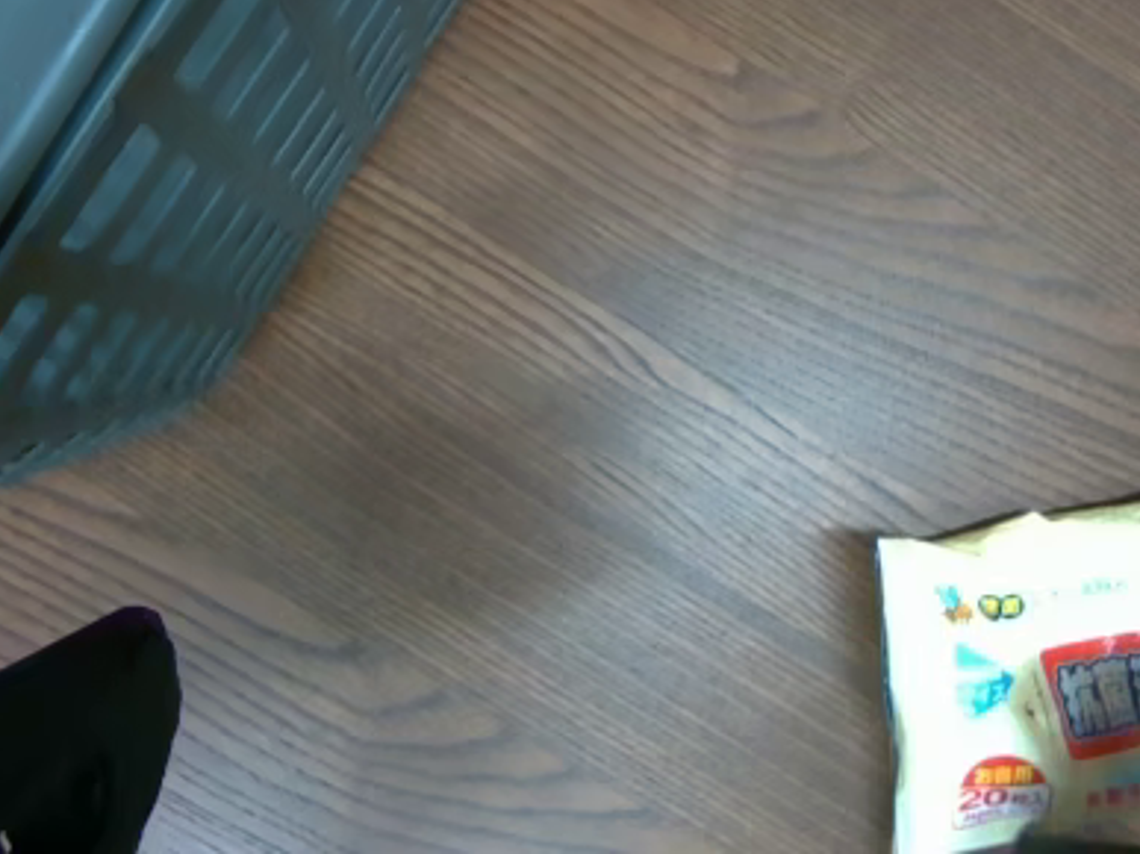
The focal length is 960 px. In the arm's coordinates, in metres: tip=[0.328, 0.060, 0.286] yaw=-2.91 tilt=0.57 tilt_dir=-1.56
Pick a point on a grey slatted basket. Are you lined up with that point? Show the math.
Grey slatted basket: at (25, 263)
Where the gripper would land: (551, 484)
Gap right in the picture ≈ -0.093 m
Gap up in the picture ≈ 0.049 m
Picture right, in the arm's axes = (cos(yaw), sin(yaw)) = (cos(-2.91), sin(-2.91)) = (-0.973, -0.230)
Picture up, in the arm's axes = (-sin(yaw), cos(yaw)) = (0.230, -0.973)
Move = gap right * picture right + gap up * picture up = -0.093 * (-0.973, -0.230) + 0.049 * (0.230, -0.973) = (0.102, -0.026) m
Goal = tip + move = (0.328, 0.060) + (0.102, -0.026) = (0.430, 0.034) m
Distance to move = sqrt(0.102^2 + (-0.026)^2) = 0.105 m
Lined up (within 0.02 m)? 0.105 >= 0.02, so no
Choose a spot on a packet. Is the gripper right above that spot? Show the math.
Packet: at (1047, 605)
Where the gripper would land: (551, 484)
Gap right in the picture ≈ 0.206 m
Gap up in the picture ≈ -0.050 m
Picture right, in the arm's axes = (cos(yaw), sin(yaw)) = (cos(-2.91), sin(-2.91)) = (-0.973, -0.230)
Picture up, in the arm's axes = (-sin(yaw), cos(yaw)) = (0.230, -0.973)
Move = gap right * picture right + gap up * picture up = 0.206 * (-0.973, -0.230) + (-0.050) * (0.230, -0.973) = (-0.212, 0.001) m
Goal = tip + move = (0.328, 0.060) + (-0.212, 0.001) = (0.116, 0.061) m
Distance to move = sqrt((-0.212)^2 + 0.001^2) = 0.212 m
Lined up (within 0.02 m)? 0.212 >= 0.02, so no
